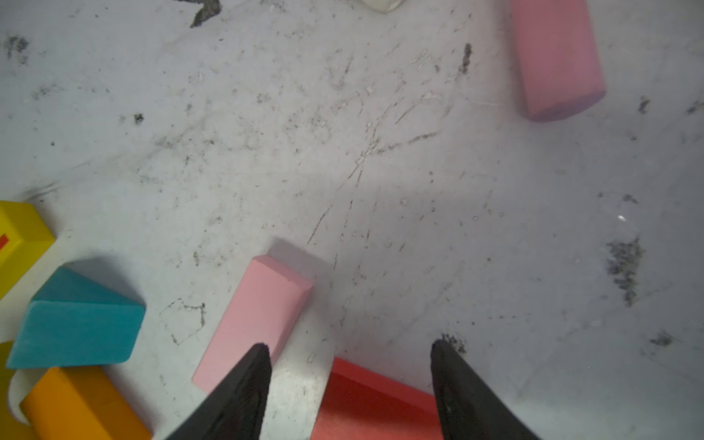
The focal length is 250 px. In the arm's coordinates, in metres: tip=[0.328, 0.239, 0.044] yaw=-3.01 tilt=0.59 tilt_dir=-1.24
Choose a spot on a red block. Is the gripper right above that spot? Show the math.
Red block: pixel (370, 407)
Where the gripper would land: (352, 329)
Gap right in the image: about 0.009 m
Gap up in the image: about -0.025 m
Image right, in the arm's axes = (cos(yaw), sin(yaw)) = (cos(-3.01), sin(-3.01)) = (-0.991, -0.131)
Image up, in the arm's axes = (-sin(yaw), cos(yaw)) = (0.131, -0.991)
Move = gap right * image right + gap up * image up = 0.009 * (-0.991, -0.131) + (-0.025) * (0.131, -0.991) = (-0.012, 0.024) m
Target = tip + move = (0.328, 0.239) + (-0.012, 0.024) = (0.316, 0.263) m
Length of the move = sqrt((-0.012)^2 + 0.024^2) = 0.027 m
Lined up (within 0.02 m)? 0.027 >= 0.02, so no
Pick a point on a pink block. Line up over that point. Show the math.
Pink block: pixel (272, 290)
Where the gripper would land: (352, 329)
Gap right in the image: about -0.036 m
Gap up in the image: about 0.019 m
Image right, in the arm's axes = (cos(yaw), sin(yaw)) = (cos(-3.01), sin(-3.01)) = (-0.991, -0.131)
Image up, in the arm's axes = (-sin(yaw), cos(yaw)) = (0.131, -0.991)
Move = gap right * image right + gap up * image up = -0.036 * (-0.991, -0.131) + 0.019 * (0.131, -0.991) = (0.038, -0.014) m
Target = tip + move = (0.328, 0.239) + (0.038, -0.014) = (0.366, 0.225) m
Length of the move = sqrt(0.038^2 + (-0.014)^2) = 0.040 m
Lined up already (within 0.02 m)? 0.040 >= 0.02, so no
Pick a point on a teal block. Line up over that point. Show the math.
Teal block: pixel (81, 323)
Where the gripper would land: (352, 329)
Gap right in the image: about -0.128 m
Gap up in the image: about 0.004 m
Image right, in the arm's axes = (cos(yaw), sin(yaw)) = (cos(-3.01), sin(-3.01)) = (-0.991, -0.131)
Image up, in the arm's axes = (-sin(yaw), cos(yaw)) = (0.131, -0.991)
Move = gap right * image right + gap up * image up = -0.128 * (-0.991, -0.131) + 0.004 * (0.131, -0.991) = (0.127, 0.013) m
Target = tip + move = (0.328, 0.239) + (0.127, 0.013) = (0.455, 0.252) m
Length of the move = sqrt(0.127^2 + 0.013^2) = 0.128 m
Lined up already (within 0.02 m)? 0.128 >= 0.02, so no
